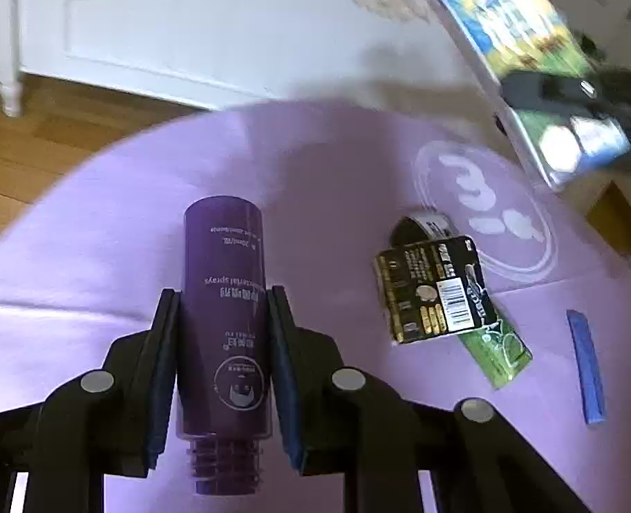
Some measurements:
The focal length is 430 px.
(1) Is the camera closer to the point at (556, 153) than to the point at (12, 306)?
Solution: no
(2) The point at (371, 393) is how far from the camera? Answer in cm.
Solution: 8cm
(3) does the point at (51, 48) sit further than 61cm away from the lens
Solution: yes
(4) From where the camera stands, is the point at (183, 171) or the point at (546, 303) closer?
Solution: the point at (183, 171)
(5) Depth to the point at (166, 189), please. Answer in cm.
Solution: 23cm
